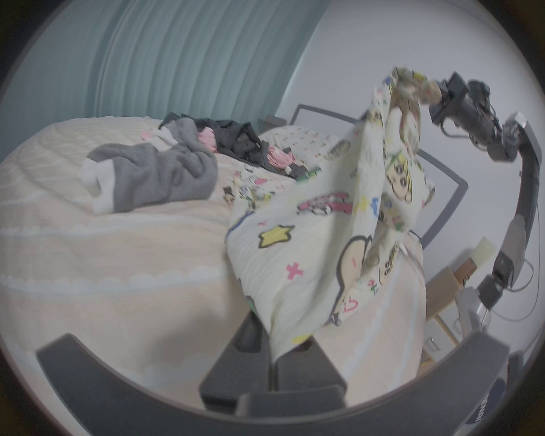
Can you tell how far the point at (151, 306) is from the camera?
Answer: 87 millimetres.
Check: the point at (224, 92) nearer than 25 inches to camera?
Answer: No.
